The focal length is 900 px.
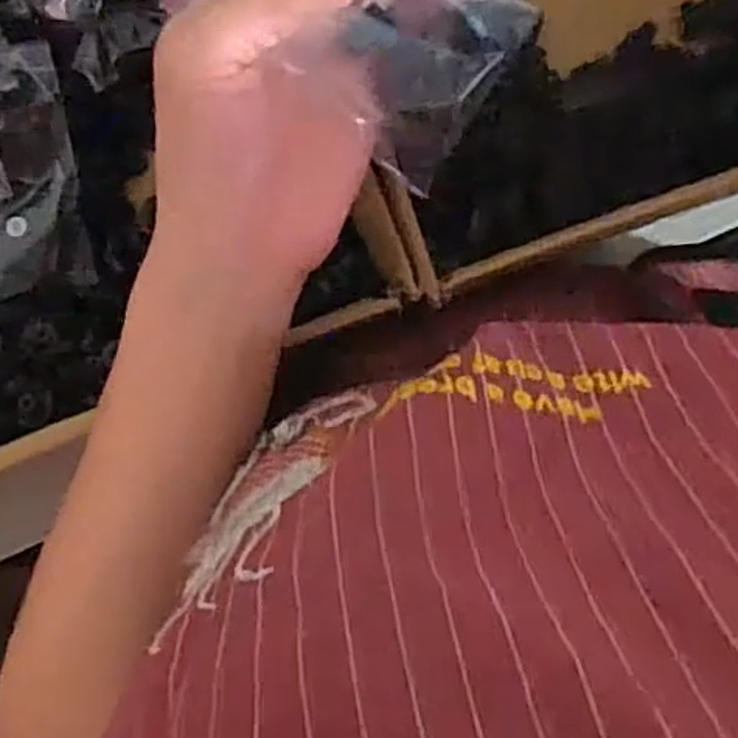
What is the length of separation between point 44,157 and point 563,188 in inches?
9.86

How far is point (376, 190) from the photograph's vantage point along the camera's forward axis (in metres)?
0.352

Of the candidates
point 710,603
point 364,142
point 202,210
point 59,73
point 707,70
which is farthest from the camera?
point 707,70

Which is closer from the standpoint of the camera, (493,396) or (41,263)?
(493,396)

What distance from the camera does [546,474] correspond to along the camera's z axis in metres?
0.251

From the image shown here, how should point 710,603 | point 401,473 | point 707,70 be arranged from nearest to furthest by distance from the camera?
point 710,603, point 401,473, point 707,70

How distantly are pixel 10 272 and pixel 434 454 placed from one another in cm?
26.2

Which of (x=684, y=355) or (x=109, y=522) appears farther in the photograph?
(x=109, y=522)

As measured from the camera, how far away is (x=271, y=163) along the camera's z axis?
0.900 feet

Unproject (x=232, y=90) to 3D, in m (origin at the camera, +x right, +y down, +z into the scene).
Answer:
(-0.041, -0.083, 0.257)

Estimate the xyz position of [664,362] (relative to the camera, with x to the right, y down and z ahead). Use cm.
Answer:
(8.6, -0.3, 28.2)

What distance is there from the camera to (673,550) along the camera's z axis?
0.221 m

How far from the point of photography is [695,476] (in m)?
0.244

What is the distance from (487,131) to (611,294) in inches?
4.40

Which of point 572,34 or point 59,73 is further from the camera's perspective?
point 572,34

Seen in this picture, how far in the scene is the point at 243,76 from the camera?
25.7cm

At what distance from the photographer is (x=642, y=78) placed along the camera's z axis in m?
0.455

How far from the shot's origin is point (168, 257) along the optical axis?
0.286 meters

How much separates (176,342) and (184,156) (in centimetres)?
6.5

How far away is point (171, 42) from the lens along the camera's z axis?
253 millimetres

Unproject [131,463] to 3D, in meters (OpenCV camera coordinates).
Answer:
(-0.084, 0.033, 0.312)

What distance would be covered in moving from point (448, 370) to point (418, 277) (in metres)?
0.099
